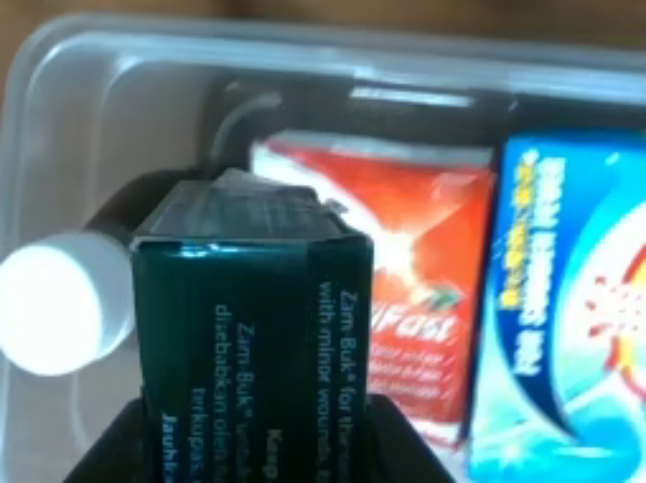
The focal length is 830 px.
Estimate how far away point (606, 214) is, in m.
0.220
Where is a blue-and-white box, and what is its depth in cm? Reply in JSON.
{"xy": [586, 316], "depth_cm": 22.4}
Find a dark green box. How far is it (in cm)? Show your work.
Position in the image: (245, 352)
Opposite edges: (141, 395), (362, 395)
Size in pixels = 362 - 141 = 221 px
Physical size ~ 2.0 cm
Depth = focal length * physical size / size in pixels = 830 * 2.0 / 221 = 7.5 cm
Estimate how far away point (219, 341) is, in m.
0.074
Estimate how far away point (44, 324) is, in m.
0.182
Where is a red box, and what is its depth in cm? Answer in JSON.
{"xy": [413, 278], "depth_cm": 23.4}
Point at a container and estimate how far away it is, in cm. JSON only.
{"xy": [212, 49], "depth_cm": 20.9}
